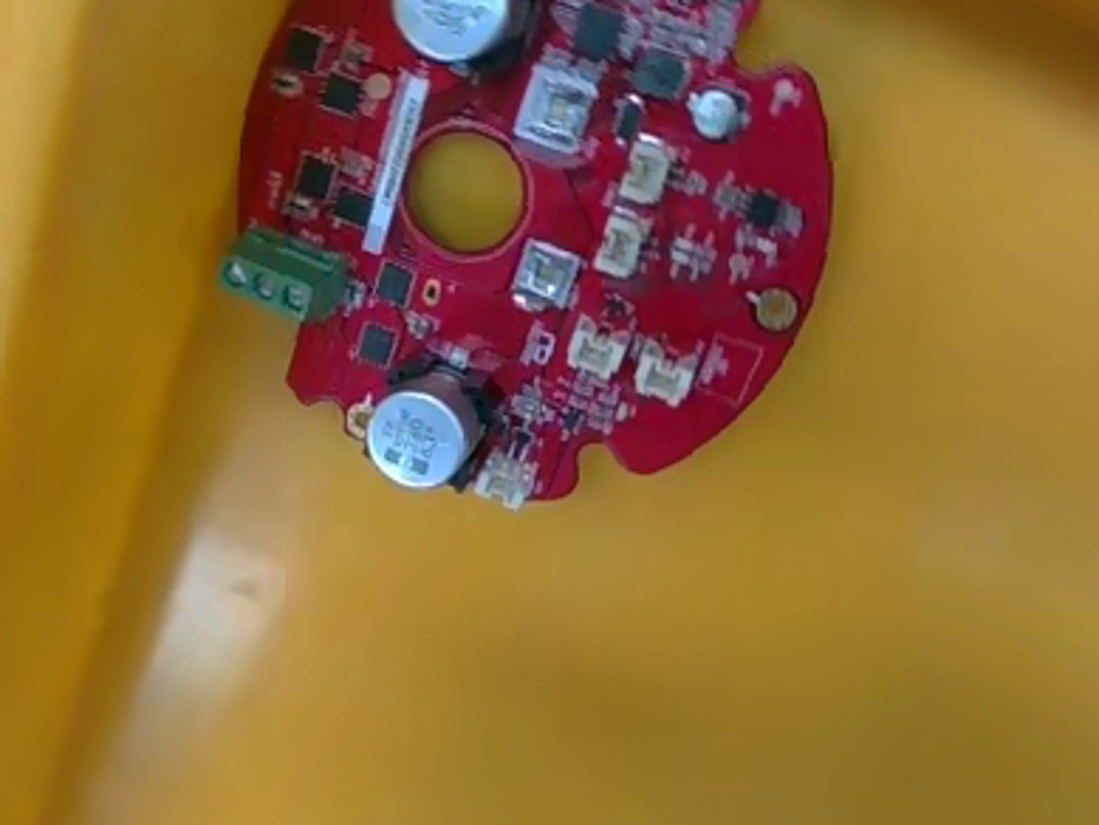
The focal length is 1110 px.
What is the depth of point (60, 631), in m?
0.20
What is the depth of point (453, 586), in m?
0.21
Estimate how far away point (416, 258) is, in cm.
17.6
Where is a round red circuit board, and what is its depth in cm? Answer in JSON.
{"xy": [543, 190], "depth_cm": 16.7}
